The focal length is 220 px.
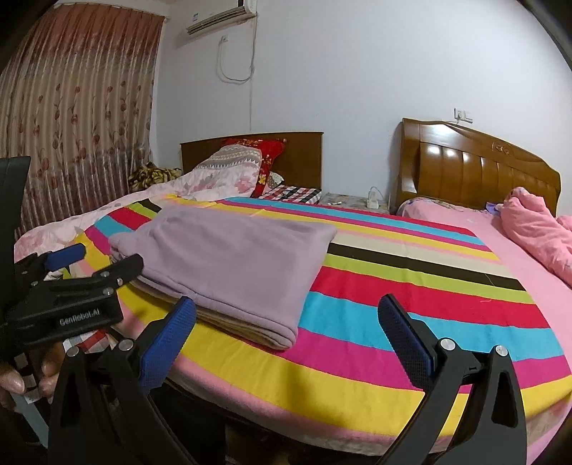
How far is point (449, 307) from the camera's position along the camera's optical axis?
216mm

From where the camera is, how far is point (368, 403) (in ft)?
0.402

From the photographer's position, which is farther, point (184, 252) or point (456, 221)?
point (456, 221)

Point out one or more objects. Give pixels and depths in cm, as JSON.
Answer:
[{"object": "striped blanket", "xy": [411, 286], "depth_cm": 26.4}]

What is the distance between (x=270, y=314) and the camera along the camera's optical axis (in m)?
0.180

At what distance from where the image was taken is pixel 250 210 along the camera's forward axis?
1.959ft

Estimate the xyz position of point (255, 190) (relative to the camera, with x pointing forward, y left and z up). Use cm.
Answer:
(143.5, 21.4, 30.5)

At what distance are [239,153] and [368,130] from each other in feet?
3.184

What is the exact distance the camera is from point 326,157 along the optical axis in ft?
5.387

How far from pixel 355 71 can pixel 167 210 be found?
1699 millimetres

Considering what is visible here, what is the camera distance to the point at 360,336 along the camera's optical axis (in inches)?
7.55

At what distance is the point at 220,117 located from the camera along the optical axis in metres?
1.820

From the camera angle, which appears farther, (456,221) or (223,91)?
(223,91)

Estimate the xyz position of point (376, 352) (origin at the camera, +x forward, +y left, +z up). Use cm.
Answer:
(17.1, -8.1, -10.5)

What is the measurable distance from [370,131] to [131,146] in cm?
234.5

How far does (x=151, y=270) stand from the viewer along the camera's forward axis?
8.82 inches

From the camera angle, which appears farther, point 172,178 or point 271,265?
point 172,178

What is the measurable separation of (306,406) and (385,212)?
1357mm
